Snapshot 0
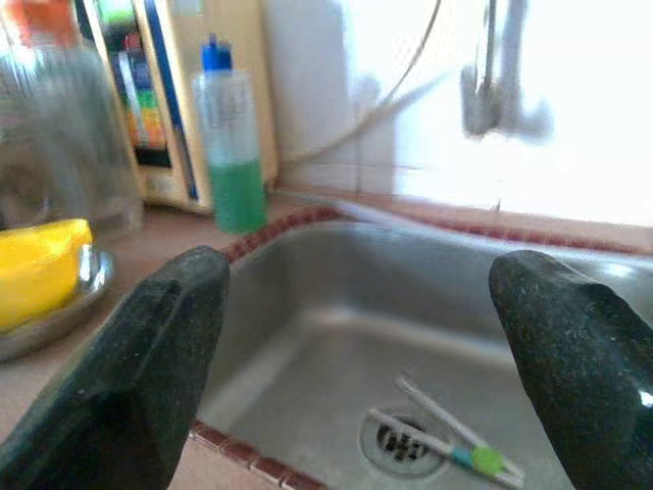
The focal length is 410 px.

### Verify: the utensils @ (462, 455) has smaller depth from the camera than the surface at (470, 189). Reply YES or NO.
YES

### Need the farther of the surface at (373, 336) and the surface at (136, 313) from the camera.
the surface at (373, 336)

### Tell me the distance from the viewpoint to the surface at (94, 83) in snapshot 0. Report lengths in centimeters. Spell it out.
forty-four centimetres

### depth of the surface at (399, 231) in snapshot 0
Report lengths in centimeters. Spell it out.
forty-seven centimetres

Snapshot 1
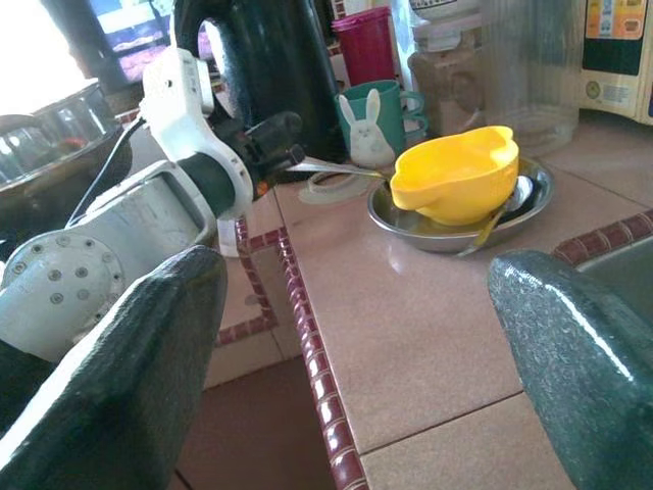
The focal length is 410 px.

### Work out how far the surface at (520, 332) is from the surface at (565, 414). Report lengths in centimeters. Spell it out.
two centimetres

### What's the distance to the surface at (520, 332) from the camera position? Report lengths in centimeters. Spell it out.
nine centimetres

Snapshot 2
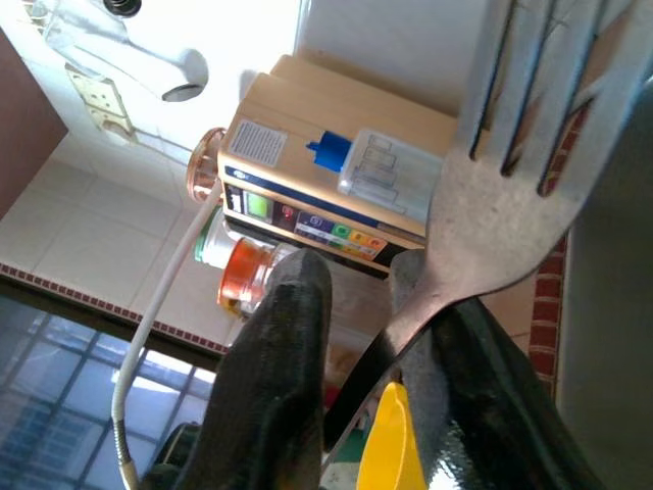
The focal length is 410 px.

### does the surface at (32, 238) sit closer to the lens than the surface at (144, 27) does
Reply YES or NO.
NO

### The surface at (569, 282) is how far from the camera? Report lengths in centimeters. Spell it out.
thirty-one centimetres

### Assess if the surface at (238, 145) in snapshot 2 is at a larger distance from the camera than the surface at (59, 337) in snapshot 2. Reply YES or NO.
NO

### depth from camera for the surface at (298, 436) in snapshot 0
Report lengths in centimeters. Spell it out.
forty-one centimetres

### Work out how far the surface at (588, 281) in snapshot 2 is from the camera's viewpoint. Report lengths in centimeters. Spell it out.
thirty-one centimetres

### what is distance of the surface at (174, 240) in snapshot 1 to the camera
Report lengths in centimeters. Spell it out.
twenty-five centimetres

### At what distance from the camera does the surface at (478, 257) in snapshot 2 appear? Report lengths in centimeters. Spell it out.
seven centimetres

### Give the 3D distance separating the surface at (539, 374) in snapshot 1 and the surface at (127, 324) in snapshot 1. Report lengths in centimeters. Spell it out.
eight centimetres

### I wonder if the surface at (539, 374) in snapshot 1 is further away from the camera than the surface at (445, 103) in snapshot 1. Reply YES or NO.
NO

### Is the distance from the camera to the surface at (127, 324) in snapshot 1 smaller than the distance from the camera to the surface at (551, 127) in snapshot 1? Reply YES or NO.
YES

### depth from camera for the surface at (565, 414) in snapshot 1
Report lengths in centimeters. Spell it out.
seven centimetres

